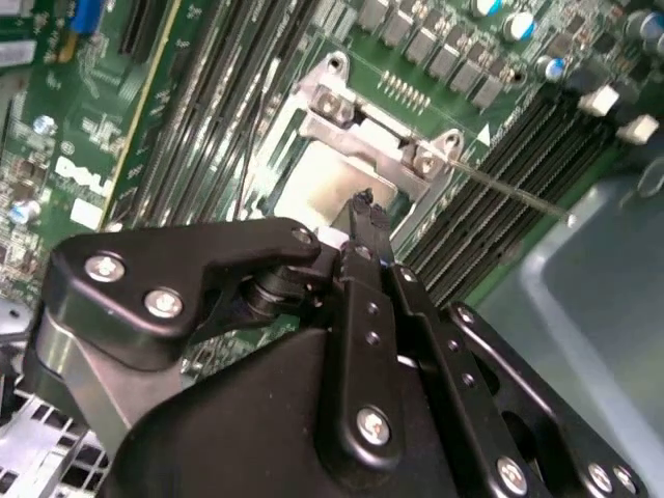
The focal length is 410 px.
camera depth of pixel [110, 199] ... 15.1cm
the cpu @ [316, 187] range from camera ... 17.2cm
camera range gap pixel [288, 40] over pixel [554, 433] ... 6.1cm
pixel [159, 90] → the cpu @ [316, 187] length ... 6.8cm
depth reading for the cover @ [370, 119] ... 16.1cm
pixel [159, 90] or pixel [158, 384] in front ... pixel [158, 384]
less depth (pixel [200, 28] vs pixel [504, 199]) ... pixel [200, 28]
